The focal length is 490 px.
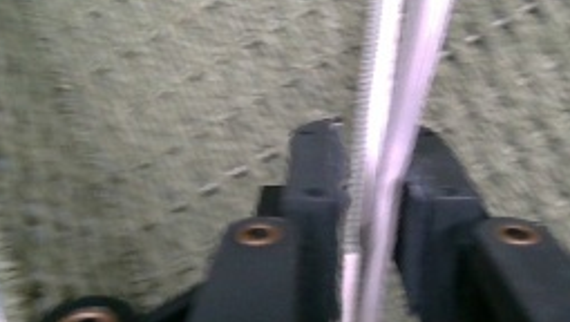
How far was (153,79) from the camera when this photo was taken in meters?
0.202

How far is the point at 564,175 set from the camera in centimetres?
16.2

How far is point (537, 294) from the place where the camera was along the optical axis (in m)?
0.059

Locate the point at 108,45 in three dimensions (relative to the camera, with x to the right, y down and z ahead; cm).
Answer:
(-7.4, -4.8, 21.1)

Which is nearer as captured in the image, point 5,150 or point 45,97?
point 5,150

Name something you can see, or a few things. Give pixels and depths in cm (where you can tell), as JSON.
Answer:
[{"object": "pale rod", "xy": [405, 63]}, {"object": "woven basket", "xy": [135, 63], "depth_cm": 20.6}]

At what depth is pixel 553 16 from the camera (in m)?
0.177

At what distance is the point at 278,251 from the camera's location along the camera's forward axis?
7.1cm

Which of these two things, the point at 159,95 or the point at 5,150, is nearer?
the point at 5,150

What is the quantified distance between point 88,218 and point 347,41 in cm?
11.6

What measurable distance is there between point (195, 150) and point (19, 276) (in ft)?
0.259

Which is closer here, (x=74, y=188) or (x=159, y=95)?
(x=74, y=188)

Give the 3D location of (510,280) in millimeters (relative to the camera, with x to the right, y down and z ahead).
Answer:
(30, 16, 63)

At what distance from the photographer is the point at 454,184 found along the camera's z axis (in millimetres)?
83

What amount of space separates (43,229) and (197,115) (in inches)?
2.80

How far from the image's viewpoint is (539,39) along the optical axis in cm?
17.6

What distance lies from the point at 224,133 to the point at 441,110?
3.26 inches

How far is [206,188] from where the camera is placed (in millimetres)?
186
